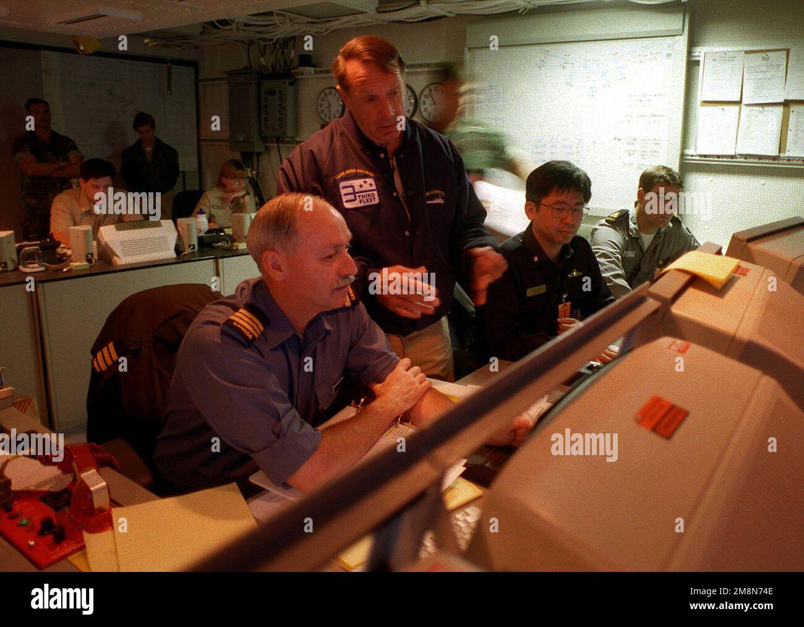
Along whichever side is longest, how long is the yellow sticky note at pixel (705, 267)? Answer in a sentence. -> It's about 0.15 metres long.
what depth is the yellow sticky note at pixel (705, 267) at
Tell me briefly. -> 1.83 metres.
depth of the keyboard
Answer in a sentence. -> That's 1.97 metres.
